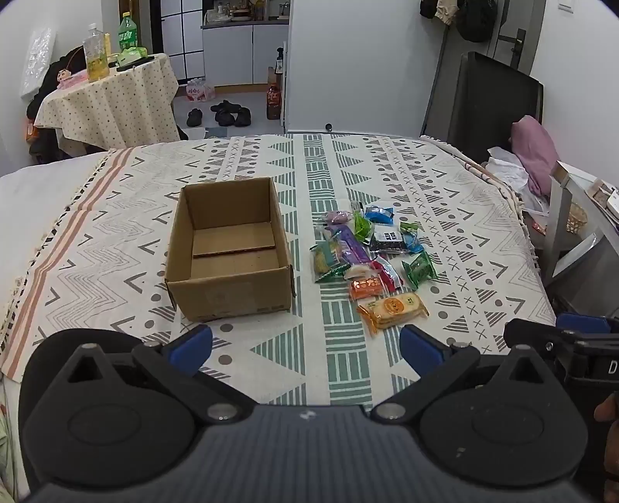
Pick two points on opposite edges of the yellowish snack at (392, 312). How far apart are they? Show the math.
Physical size ≈ 4.0 cm
Edge pixels: (387, 297), (397, 324)
Size in the image = √((397 − 387)² + (324 − 297)²) = 29 px
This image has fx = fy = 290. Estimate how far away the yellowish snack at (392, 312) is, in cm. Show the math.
Depth = focal length × physical size ÷ size in the image = 290 × 4.0 ÷ 29 = 40.0 cm
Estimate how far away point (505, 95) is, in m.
0.681
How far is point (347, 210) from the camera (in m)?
0.560
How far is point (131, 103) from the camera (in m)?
0.759
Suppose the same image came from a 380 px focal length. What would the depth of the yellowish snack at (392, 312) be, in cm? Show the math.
Depth = focal length × physical size ÷ size in the image = 380 × 4.0 ÷ 29 = 52.4 cm
